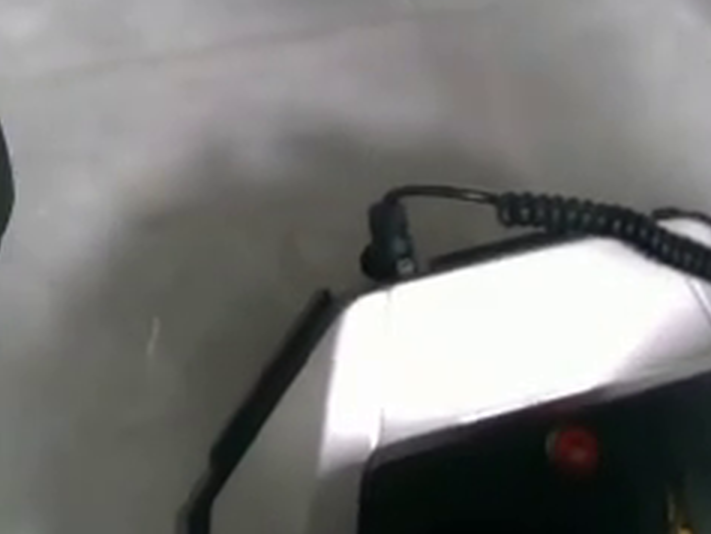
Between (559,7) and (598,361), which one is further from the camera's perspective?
(559,7)

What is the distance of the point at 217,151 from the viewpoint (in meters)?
0.80

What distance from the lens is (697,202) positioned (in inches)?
35.50

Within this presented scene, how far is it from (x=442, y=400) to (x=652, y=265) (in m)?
0.15

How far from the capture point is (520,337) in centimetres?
58.9

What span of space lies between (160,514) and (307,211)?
273 mm

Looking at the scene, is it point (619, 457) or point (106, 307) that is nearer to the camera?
point (619, 457)

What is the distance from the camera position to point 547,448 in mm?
593

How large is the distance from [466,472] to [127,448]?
1.060ft

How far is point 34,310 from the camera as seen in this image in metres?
0.77

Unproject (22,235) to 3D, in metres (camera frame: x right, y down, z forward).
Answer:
(-0.264, -0.025, 0.758)

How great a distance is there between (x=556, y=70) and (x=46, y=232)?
462mm

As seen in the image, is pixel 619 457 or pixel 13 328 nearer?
pixel 619 457

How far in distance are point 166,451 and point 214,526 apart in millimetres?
237

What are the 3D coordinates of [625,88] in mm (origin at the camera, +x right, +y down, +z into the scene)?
(244, -163, 887)

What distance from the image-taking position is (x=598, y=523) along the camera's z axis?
0.61 meters

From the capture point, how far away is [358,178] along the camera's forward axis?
0.82m

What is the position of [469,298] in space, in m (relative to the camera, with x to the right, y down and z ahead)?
(0.066, 0.017, 0.581)

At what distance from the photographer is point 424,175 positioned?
2.747 feet

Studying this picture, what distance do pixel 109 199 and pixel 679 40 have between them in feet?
1.75

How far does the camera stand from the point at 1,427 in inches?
30.27
